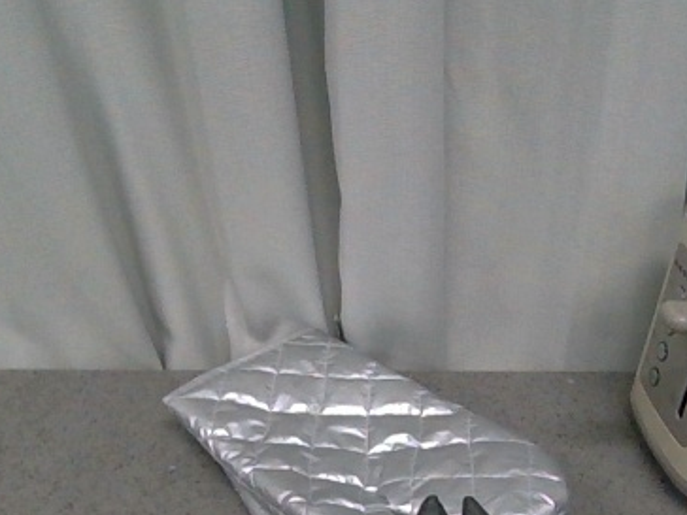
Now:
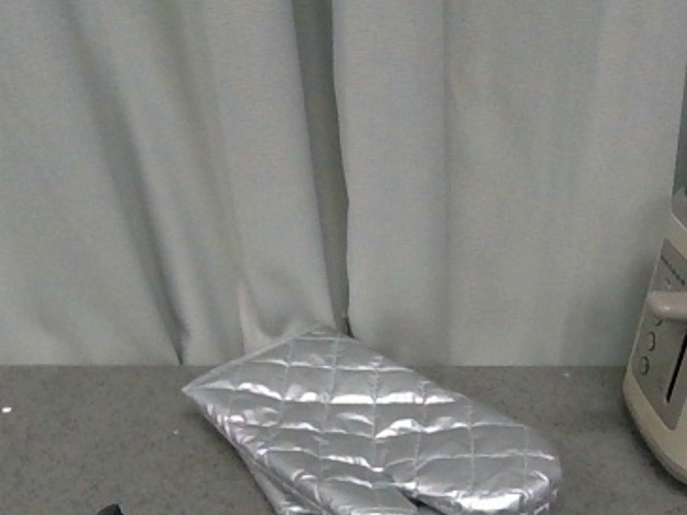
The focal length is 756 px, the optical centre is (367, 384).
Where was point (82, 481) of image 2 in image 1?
[55, 499]
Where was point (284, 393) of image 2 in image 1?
[271, 403]
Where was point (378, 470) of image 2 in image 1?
[371, 490]
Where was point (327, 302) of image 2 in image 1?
[318, 304]
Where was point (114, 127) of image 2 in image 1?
[89, 117]
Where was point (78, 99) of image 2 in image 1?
[49, 87]
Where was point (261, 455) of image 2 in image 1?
[246, 474]
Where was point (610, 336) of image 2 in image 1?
[616, 341]
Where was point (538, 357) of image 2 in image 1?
[540, 362]
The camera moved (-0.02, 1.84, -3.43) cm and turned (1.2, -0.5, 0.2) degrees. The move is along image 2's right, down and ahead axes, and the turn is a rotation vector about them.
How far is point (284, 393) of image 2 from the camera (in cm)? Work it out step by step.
Same point in image 1: (271, 403)
Lens distortion: small
Corrected for the turn = (271, 403) rotated by (-1.2, 0.5, -0.2) degrees = (278, 419)
Parallax in y = 419 - 393 = 26 px
Pixels from centre = 419 - 384 = 35 px
Depth = (focal length * move down - pixels from centre * move ahead) / parallax = (756 * 1.84 - 35 * (-3.43)) / 26 = (1391.04 - (-120.05)) / 26 = 1511.09 / 26 = 58.1 cm
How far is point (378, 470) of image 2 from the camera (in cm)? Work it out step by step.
Same point in image 1: (371, 490)
Lens distortion: small
Corrected for the turn = (371, 490) rotated by (-1.2, 0.5, -0.2) degrees = (378, 506)
Parallax in y = 506 - 470 = 36 px
Pixels from centre = 506 - 384 = 122 px
Depth = (focal length * move down - pixels from centre * move ahead) / parallax = (756 * 1.84 - 122 * (-3.43)) / 36 = (1391.04 - (-418.46)) / 36 = 1809.5 / 36 = 50.3 cm
